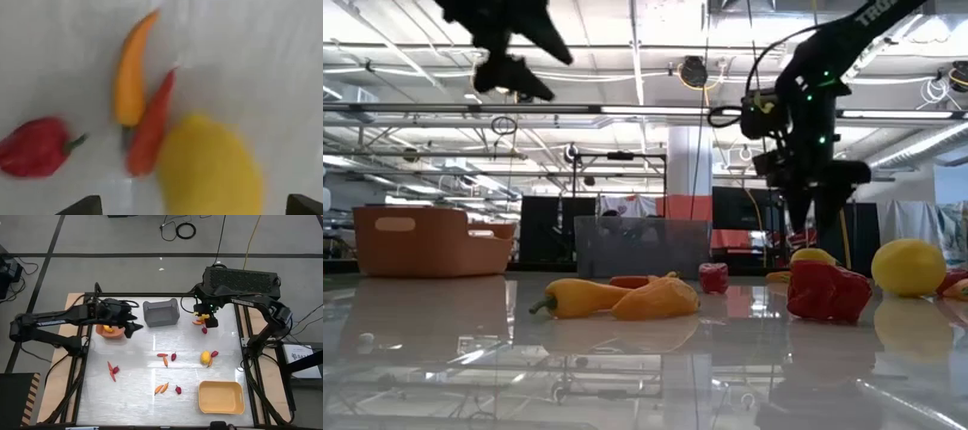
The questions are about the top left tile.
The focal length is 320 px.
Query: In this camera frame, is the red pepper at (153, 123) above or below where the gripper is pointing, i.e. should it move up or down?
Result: Up
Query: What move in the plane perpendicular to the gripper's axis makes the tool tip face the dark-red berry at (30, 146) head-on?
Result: Left by 0.073 m / up by 0.006 m
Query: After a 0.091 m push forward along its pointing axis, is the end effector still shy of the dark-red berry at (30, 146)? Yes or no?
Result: No
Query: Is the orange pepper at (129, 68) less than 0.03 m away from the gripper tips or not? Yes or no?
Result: No
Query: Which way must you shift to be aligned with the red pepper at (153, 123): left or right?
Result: Left
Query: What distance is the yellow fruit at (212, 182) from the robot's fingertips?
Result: 0.037 m
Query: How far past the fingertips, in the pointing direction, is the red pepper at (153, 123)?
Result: 0.061 m
